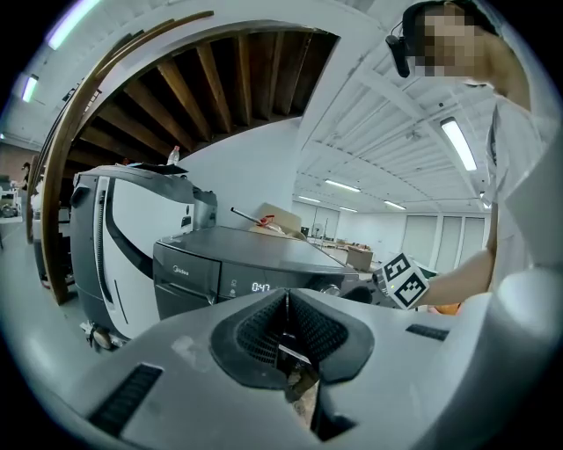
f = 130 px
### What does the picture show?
A wide-angle gripper view of a dark Midea appliance beneath a wooden staircase in a bright, open room, with a person on the right.

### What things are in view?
Gripper, staircase, dark appliance, black-and-white machine, person, square marker, ceiling lights, cardboard box

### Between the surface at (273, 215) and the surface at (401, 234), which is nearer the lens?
The surface at (273, 215) is closer to the camera.

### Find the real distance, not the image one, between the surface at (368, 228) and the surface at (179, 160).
About 253.9 inches.

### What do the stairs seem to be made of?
Dark brown wood

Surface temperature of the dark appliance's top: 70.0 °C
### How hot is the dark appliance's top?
The dark appliance's top is at 70.0 °C.

